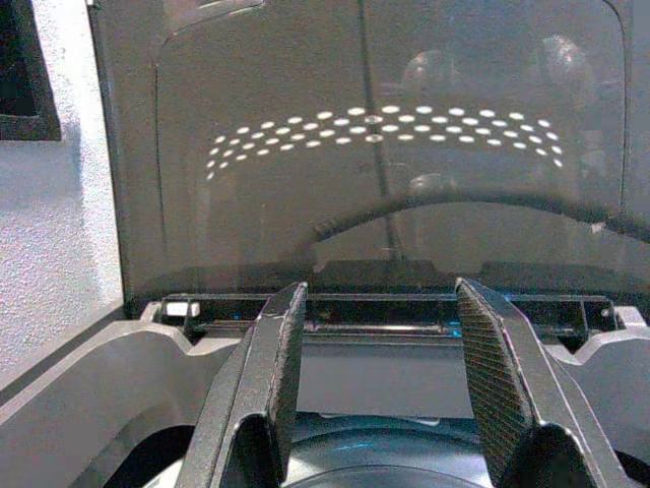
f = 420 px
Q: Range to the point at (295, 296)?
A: 9.9 centimetres.
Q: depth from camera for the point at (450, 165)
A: 30.8 centimetres.
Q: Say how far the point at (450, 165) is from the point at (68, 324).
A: 48.1 centimetres.
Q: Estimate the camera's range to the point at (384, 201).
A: 32.4 centimetres.
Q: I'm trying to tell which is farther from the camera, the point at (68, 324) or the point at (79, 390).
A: The point at (68, 324).
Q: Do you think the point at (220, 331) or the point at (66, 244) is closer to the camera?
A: The point at (220, 331).
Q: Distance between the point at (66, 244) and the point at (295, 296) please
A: 51.0 centimetres.
